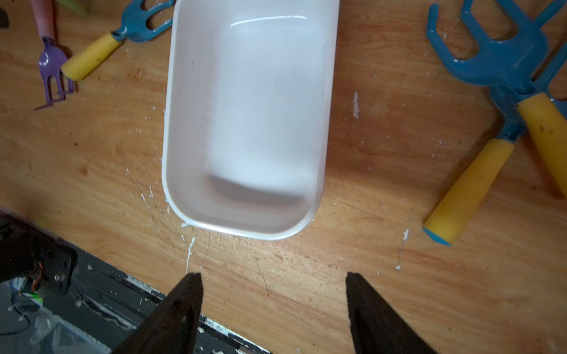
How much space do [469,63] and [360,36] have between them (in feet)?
0.36

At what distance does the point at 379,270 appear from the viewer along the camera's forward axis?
21.7 cm

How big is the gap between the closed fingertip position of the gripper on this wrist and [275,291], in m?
0.17

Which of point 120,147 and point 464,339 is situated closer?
point 464,339

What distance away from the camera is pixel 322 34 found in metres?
0.23

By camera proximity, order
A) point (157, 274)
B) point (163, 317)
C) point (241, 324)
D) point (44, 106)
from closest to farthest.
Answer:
point (163, 317) < point (241, 324) < point (157, 274) < point (44, 106)

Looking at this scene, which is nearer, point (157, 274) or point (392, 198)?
point (392, 198)

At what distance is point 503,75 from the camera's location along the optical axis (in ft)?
0.60

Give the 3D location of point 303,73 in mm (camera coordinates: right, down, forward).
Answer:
(31, -110, 238)

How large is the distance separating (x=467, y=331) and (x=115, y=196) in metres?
0.47

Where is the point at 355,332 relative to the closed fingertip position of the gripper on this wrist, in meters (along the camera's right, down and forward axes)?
(0.033, 0.014, -0.009)

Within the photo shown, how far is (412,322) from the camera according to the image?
0.21 m

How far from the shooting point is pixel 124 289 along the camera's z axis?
30.4 cm

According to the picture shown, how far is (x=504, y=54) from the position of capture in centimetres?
18.3

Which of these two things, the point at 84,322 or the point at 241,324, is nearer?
the point at 241,324

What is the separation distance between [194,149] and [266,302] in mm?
200

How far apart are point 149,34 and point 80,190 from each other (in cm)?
25.8

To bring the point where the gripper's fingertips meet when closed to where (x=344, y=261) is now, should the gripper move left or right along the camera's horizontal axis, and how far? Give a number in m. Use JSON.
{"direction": "right", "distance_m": 0.075}

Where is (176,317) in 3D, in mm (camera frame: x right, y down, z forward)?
(-38, 50, 74)

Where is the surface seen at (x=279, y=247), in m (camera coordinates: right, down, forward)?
(0.003, 0.086, 0.245)

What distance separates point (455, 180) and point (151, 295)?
412 millimetres

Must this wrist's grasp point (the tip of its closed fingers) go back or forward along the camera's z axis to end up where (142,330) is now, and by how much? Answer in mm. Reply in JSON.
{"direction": "back", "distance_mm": 32}

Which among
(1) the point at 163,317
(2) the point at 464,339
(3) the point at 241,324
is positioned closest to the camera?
(1) the point at 163,317

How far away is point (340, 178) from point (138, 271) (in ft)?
1.04

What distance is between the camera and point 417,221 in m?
0.21

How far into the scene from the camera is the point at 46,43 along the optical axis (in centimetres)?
33.0

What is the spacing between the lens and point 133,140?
300mm
